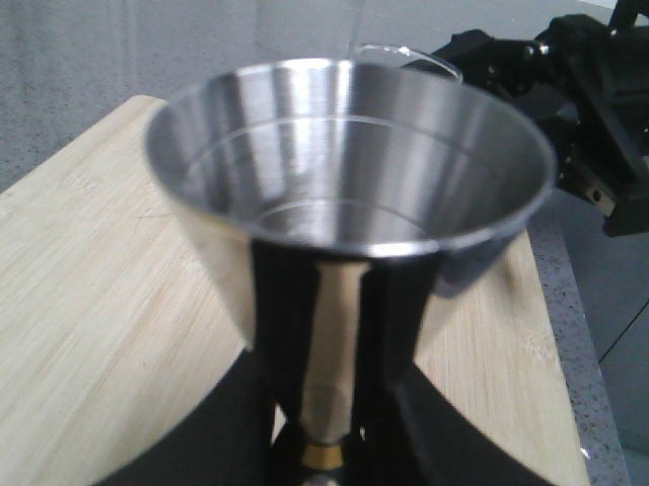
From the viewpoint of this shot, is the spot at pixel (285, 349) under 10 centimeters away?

Yes

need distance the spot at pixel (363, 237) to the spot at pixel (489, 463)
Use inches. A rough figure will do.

2 inches

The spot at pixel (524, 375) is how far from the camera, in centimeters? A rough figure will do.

22 centimeters

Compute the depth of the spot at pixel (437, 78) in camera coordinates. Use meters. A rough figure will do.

0.09 meters

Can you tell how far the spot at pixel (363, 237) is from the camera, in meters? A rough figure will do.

0.11 meters

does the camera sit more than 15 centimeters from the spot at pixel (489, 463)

No

